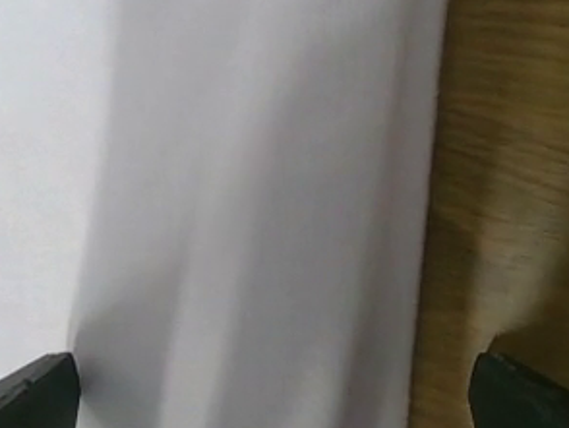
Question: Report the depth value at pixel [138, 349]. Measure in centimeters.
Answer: ~14.3 centimeters

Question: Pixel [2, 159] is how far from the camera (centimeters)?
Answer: ~16.2 centimeters

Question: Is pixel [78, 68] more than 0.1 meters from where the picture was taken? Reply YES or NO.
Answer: YES

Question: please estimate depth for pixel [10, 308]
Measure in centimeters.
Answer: ~17.0 centimeters

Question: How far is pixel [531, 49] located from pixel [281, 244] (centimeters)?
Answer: ~5.5 centimeters

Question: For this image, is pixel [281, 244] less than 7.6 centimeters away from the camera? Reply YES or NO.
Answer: NO

